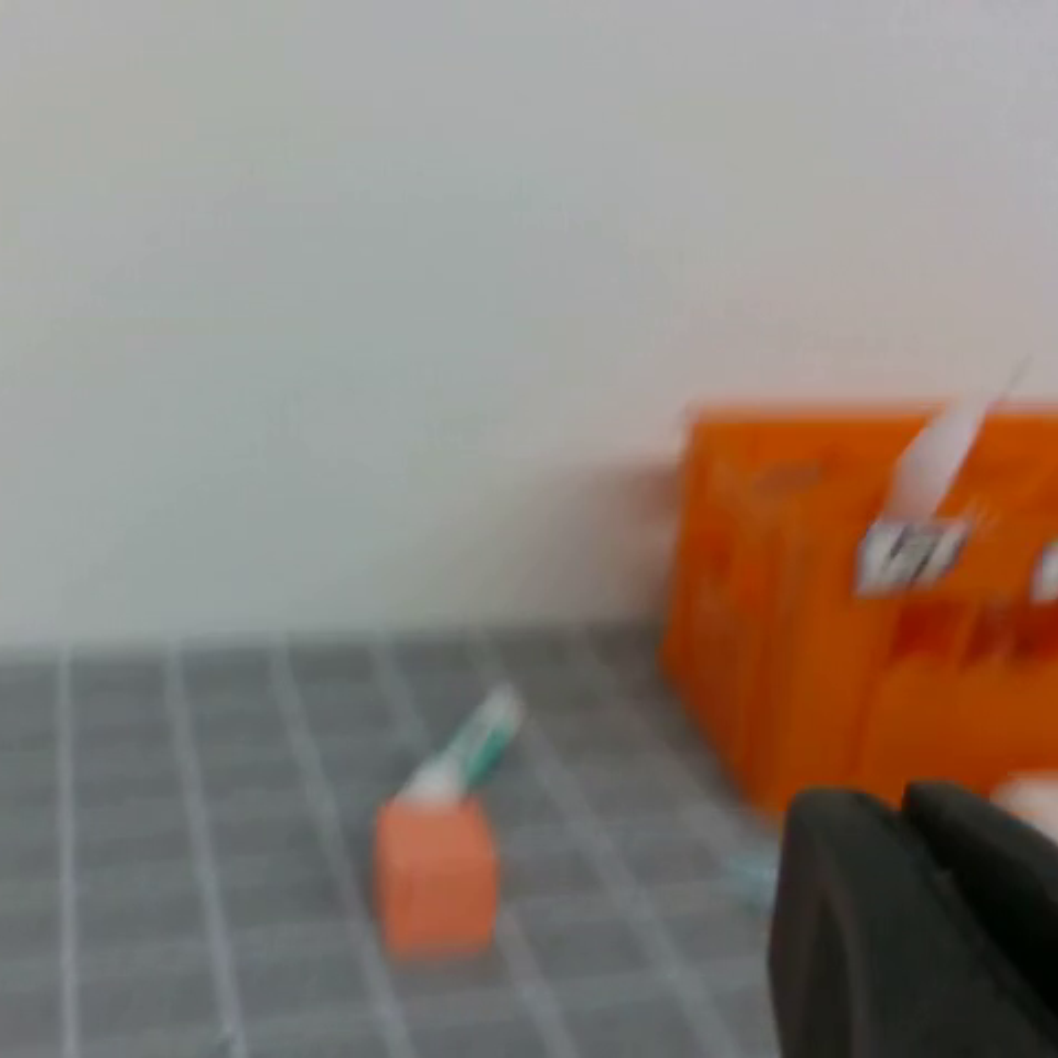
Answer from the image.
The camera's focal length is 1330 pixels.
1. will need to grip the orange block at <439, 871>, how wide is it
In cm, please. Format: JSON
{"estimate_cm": 4.1}
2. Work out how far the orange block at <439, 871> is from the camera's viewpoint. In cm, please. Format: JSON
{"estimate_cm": 44.6}
